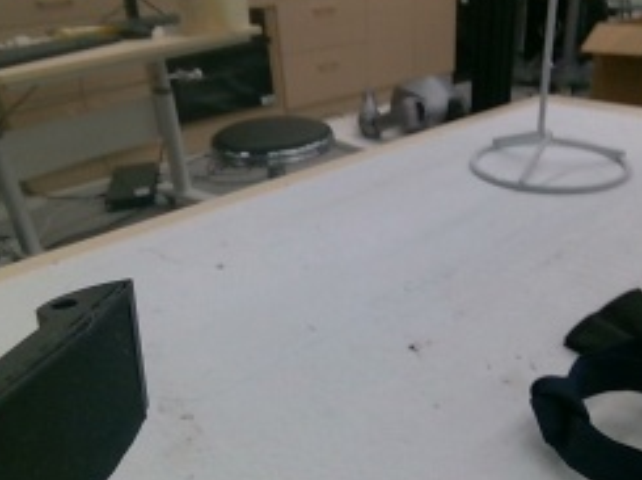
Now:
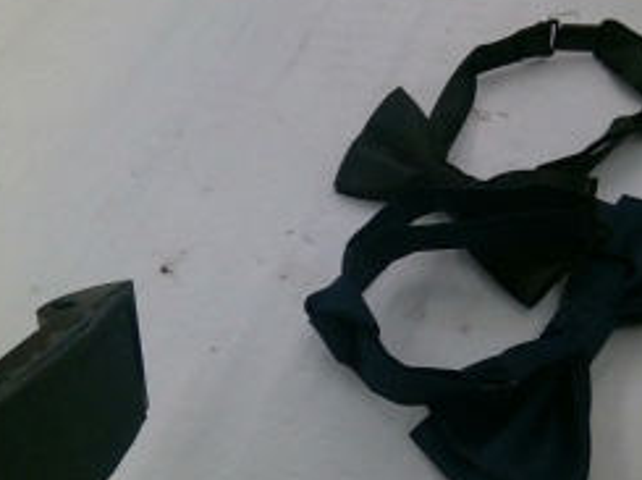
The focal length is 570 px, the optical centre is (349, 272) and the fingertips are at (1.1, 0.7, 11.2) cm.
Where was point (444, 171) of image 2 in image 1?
out of view
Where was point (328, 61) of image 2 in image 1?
[577, 270]
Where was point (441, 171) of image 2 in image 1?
out of view
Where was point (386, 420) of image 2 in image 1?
out of view
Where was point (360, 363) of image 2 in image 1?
[566, 441]
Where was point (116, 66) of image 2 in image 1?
[410, 229]
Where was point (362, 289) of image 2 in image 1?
[580, 396]
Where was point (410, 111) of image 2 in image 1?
out of view
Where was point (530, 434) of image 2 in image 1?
out of view
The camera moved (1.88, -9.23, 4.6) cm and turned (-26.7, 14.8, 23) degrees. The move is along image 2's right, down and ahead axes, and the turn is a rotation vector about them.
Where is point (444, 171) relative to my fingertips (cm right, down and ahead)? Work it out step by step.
Match in image 1: out of view, so can't triangulate
Depth by eye ≈ 20.7 cm
Right of the camera = (x - centre x) · depth / focal length = (444 - 349) · 20.7 / 570 = 3.5 cm
Down from the camera = (y - centre y) · depth / focal length = (171 - 272) · 20.7 / 570 = -3.7 cm
Offset = (right, down, depth) - fingertips = (3.5, -3.7, 20.7) - (1.1, 0.7, 11.2) = (2.4, -4.4, 9.5) cm
Is that point where the fingertips would close? no
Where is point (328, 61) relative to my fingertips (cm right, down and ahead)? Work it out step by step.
Match in image 1: (577, 270)
Lens distortion: small
Without the rotation = (577, 270) rotated by (26.7, -14.8, -23) degrees = (365, -73)
Shift in y = -73 - 61 = -134 px
Pixels from centre = -73 - 272 = -345 px
Depth = (focal length · move down - pixels from centre · move ahead) / shift = (570 · (-9.23) - (-345) · 4.6) / (-134) = (-5261.1 - (-1587)) / (-134) = -3674.1 / (-134) = 27.4 cm
Right of the camera = (x - centre x) · depth / focal length = (328 - 349) · 27.4 / 570 = -1.0 cm
Down from the camera = (y - centre y) · depth / focal length = (61 - 272) · 27.4 / 570 = -10.1 cm
Offset = (right, down, depth) - fingertips = (-1.0, -10.1, 27.4) - (1.1, 0.7, 11.2) = (-2.1, -10.8, 16.2) cm
Is that point where the fingertips would close? no
